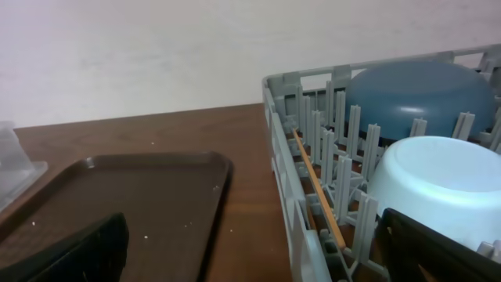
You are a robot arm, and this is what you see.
What distance separates the chopsticks at 317,192 from the camera? Give it in cm. Reply in plain English. Answer: 30 cm from the camera.
Where's the chopsticks at 317,192 relative to the claw, left or right? Reply in plain English. Answer: Hmm, right.
